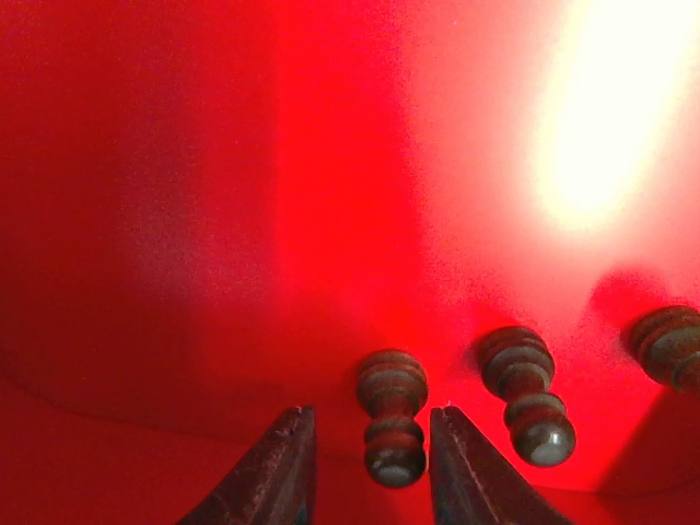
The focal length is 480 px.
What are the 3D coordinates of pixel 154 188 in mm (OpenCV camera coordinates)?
(-37, -14, 90)

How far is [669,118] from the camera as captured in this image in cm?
7.8

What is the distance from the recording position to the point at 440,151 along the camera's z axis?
0.084m

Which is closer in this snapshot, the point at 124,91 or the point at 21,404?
the point at 124,91

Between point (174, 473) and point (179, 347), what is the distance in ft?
0.105

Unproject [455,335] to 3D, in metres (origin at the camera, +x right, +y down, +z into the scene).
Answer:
(0.023, 0.016, 0.103)

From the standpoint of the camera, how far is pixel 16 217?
0.095 m

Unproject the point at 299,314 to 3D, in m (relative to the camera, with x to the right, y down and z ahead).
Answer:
(-0.011, 0.011, 0.103)

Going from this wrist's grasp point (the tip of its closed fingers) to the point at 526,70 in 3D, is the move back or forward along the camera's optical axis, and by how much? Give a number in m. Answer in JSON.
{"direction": "back", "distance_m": 0.019}

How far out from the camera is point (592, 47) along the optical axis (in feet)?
0.243

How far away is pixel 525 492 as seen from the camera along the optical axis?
59 mm

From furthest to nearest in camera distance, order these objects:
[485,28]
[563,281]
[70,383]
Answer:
[70,383] → [563,281] → [485,28]

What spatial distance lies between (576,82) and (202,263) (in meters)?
0.077

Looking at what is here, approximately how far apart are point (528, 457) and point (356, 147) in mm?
63

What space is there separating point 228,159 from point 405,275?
4.1cm

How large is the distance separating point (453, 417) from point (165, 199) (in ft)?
0.220

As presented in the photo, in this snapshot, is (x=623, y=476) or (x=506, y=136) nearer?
(x=506, y=136)

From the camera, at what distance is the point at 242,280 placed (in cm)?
9.9

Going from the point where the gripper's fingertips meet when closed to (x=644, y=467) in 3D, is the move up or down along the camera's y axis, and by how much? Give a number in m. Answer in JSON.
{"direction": "down", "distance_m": 0.019}

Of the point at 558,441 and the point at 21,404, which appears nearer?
the point at 558,441

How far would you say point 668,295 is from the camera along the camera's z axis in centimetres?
9.5

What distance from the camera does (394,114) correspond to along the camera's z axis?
0.081 metres

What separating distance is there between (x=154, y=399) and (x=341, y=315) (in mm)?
54

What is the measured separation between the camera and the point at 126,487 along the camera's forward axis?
109mm

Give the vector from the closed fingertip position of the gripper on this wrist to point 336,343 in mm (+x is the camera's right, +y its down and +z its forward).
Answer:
(-7, -16, 11)

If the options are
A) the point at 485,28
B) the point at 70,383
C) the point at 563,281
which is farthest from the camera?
the point at 70,383

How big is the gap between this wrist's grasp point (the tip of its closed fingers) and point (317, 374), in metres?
0.021
